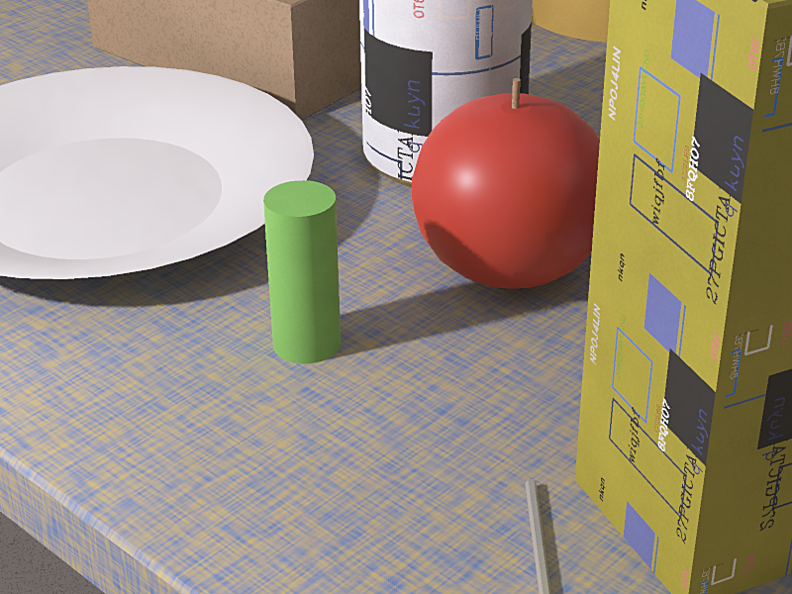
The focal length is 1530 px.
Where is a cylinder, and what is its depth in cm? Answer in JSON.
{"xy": [303, 270], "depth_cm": 48.6}
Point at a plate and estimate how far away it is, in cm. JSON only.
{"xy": [136, 168], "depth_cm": 60.9}
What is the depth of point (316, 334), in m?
0.500
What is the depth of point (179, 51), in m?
0.676
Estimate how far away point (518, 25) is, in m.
0.571
